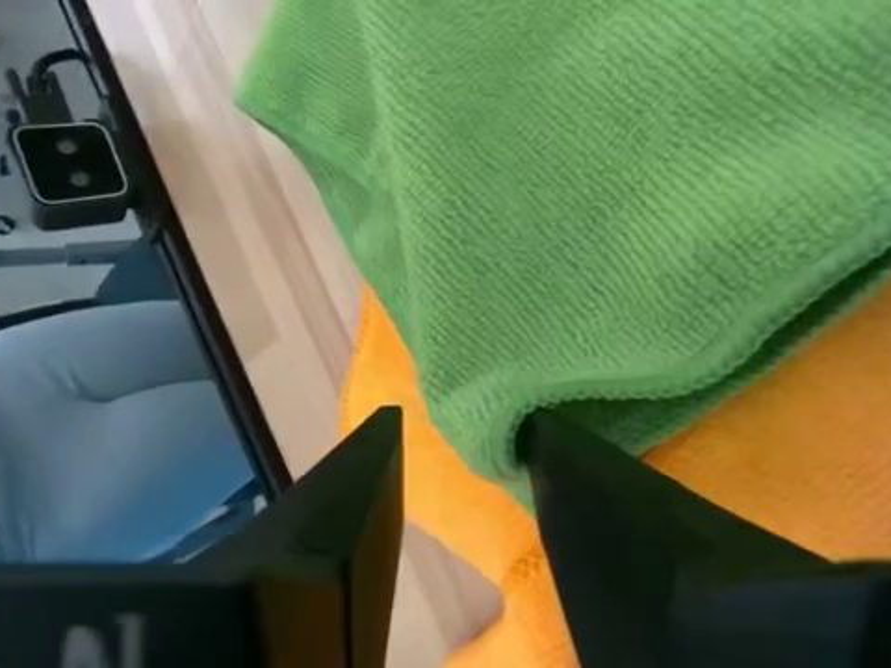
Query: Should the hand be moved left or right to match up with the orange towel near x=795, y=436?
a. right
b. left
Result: a
